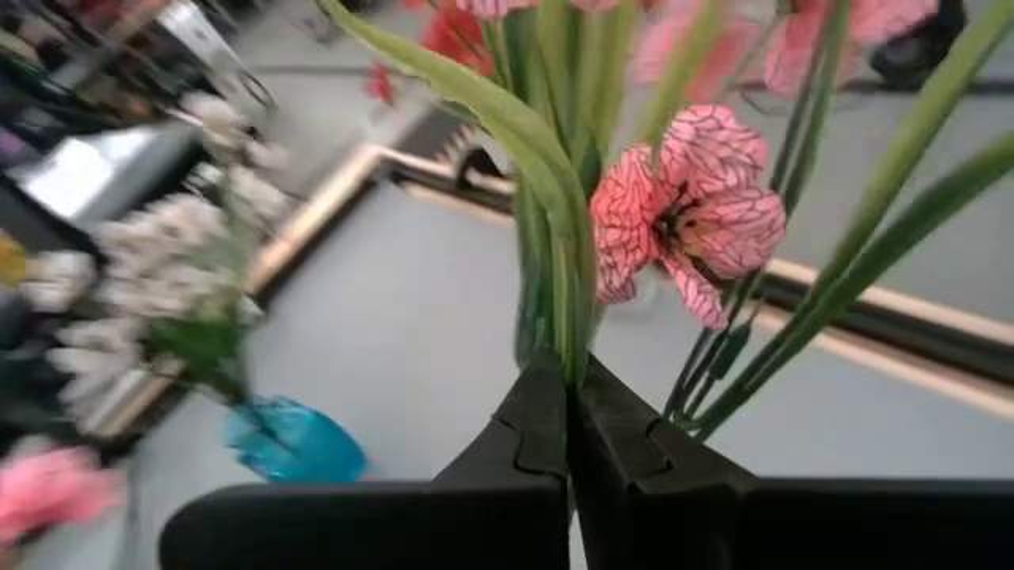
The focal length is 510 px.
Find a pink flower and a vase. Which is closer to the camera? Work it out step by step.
Pink flower: pixel (691, 214), depth ≈ 9.1 cm
Vase: pixel (301, 452), depth ≈ 42.5 cm
Compare the depths: 9.1 < 42.5
Closer: pink flower
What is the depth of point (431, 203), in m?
0.728
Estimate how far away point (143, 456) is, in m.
0.667
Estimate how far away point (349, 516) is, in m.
0.034
